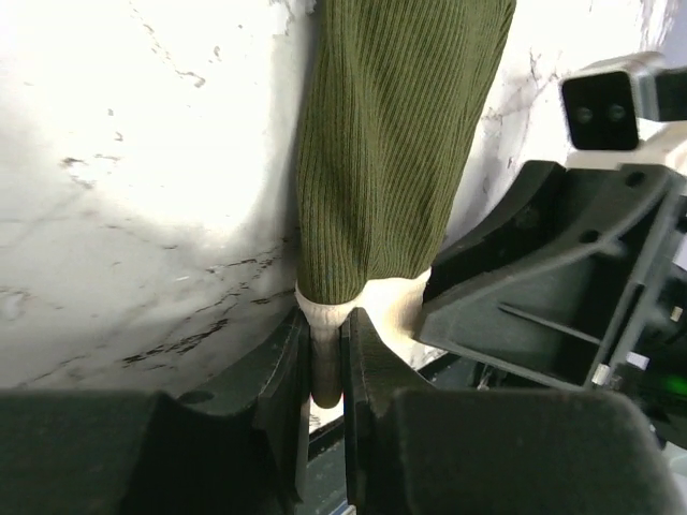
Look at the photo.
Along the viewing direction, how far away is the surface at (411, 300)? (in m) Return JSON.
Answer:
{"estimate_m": 0.164}
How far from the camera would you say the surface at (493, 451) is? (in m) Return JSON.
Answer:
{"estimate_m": 0.031}
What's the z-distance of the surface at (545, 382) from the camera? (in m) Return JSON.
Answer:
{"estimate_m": 0.171}
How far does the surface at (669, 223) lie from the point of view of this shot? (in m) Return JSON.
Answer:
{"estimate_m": 0.163}
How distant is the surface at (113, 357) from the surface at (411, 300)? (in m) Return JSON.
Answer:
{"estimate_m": 0.103}
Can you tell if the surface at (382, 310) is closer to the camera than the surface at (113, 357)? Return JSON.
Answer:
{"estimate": false}
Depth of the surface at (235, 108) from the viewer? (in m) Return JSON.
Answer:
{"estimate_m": 0.102}
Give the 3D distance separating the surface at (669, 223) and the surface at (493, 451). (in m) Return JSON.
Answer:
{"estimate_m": 0.179}
